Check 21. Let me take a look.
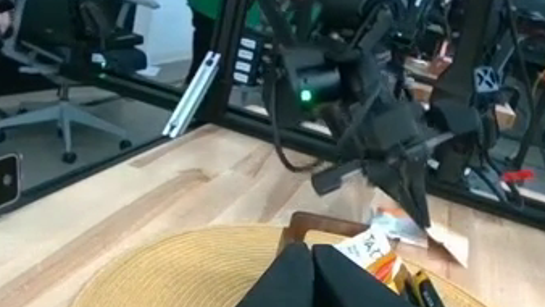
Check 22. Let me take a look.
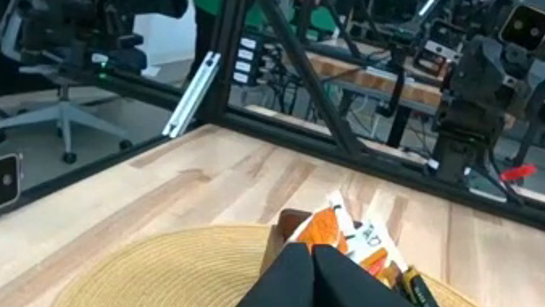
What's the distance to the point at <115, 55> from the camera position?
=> approx. 90.4 centimeters
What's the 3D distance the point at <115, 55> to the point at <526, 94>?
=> approx. 65.1 centimeters
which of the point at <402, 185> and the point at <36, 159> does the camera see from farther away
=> the point at <36, 159>
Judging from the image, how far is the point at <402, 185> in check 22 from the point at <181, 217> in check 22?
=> approx. 36.7 centimeters
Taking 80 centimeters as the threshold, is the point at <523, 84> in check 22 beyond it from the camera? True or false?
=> false
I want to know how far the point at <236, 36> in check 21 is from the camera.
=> approx. 79.1 centimeters
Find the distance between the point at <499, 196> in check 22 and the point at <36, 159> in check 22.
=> approx. 240.5 centimeters
